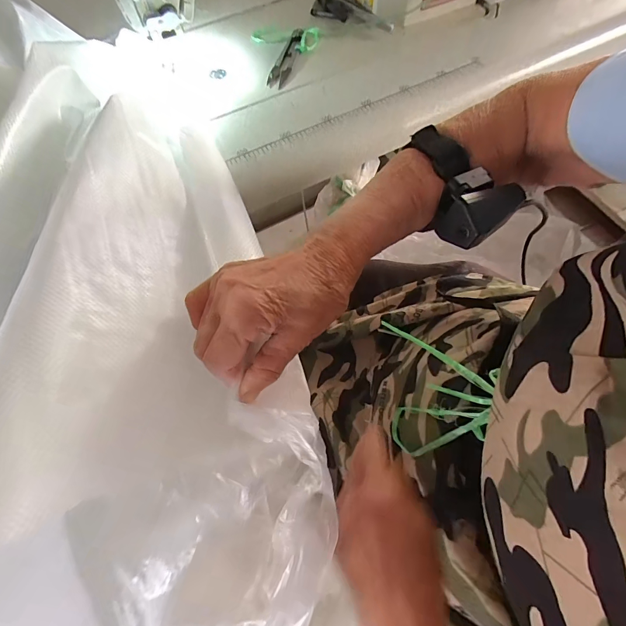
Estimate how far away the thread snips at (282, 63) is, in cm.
41.3
